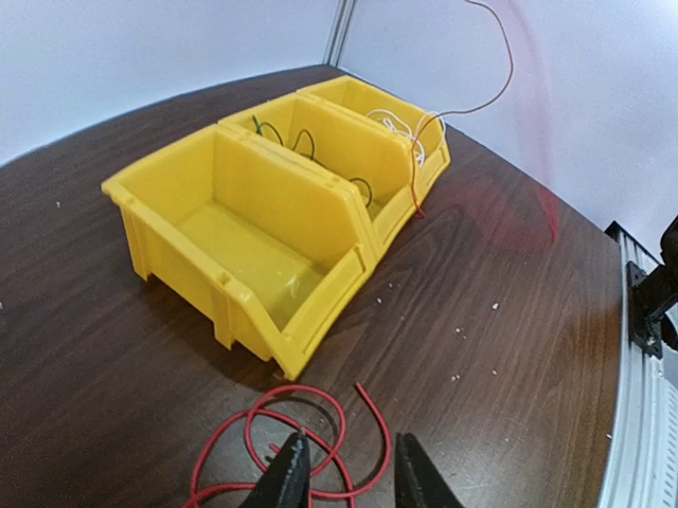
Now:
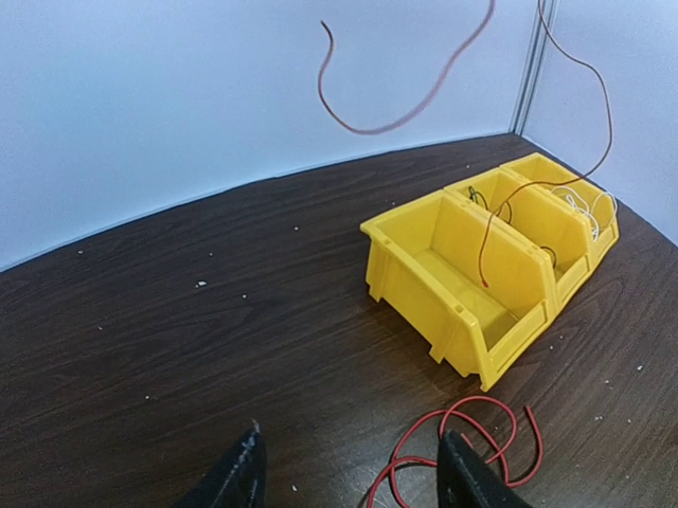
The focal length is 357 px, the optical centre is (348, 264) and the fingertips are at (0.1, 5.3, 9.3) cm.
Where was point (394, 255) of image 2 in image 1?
[141, 218]
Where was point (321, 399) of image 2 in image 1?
[94, 425]
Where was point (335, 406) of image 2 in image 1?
[111, 432]
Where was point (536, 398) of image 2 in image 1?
[369, 370]
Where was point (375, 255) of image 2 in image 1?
[128, 221]
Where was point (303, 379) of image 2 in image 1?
[70, 401]
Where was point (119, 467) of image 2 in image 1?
out of view
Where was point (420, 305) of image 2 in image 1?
[187, 277]
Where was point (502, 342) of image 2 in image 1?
[304, 310]
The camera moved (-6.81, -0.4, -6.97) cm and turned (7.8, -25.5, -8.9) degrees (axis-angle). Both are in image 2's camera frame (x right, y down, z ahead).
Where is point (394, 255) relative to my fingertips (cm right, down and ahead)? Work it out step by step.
Match in image 1: (141, 218)
Lens distortion: too large to triangulate
Depth by eye: about 30.0 cm
Right of the camera = (x - centre x) * depth / focal length = (394 - 348) * 30.0 / 357 = 3.9 cm
Down from the camera = (y - centre y) * depth / focal length = (255 - 264) * 30.0 / 357 = -0.8 cm
Offset = (right, down, depth) - fingertips = (3.9, -0.8, 30.0) - (0.1, 5.3, 9.3) = (3.8, -6.1, 20.7) cm
Is that point where the fingertips would close? no
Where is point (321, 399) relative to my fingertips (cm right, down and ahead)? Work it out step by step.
Match in image 1: (94, 425)
Lens distortion: too large to triangulate
Depth by eye: about 28.4 cm
Right of the camera: about -2.3 cm
Down from the camera: about 11.3 cm
Offset = (right, down, depth) - fingertips = (-2.3, 11.3, 28.4) - (0.1, 5.3, 9.3) = (-2.4, 6.0, 19.1) cm
Is that point where the fingertips would close? no
